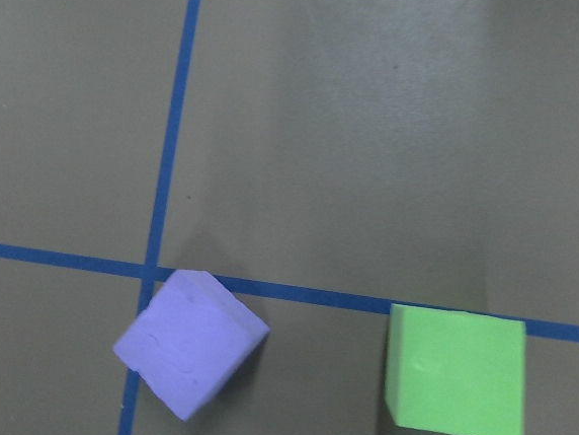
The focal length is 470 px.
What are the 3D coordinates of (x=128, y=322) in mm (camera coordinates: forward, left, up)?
(322, 113, -74)

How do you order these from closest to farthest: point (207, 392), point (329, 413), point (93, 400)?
point (207, 392)
point (329, 413)
point (93, 400)

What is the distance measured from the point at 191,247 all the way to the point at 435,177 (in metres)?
0.172

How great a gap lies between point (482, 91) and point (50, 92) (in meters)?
0.317

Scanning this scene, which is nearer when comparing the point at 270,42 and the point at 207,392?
the point at 207,392

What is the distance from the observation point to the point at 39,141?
353 mm

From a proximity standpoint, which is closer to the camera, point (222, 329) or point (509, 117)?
point (222, 329)

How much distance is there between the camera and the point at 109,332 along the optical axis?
1.060 ft

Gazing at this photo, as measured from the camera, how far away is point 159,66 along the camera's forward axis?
34.9 centimetres

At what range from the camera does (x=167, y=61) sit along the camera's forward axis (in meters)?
0.349

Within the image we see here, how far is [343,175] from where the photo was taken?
320 mm

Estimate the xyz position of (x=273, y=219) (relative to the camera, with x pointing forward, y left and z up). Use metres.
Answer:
(0.321, 0.011, -0.001)

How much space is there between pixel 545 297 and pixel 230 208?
0.691 ft

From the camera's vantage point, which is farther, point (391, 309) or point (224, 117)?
point (224, 117)

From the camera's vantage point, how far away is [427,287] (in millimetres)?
302

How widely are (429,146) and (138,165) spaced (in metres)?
0.206

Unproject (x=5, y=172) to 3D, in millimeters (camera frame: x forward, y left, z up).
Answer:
(353, 218, 34)

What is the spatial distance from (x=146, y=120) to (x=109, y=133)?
0.030 metres

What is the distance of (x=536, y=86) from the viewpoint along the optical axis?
31.3cm

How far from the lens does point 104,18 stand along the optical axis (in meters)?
0.361

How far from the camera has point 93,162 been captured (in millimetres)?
344

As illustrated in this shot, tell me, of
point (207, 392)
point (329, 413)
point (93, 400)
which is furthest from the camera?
point (93, 400)

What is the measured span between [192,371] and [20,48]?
295 mm
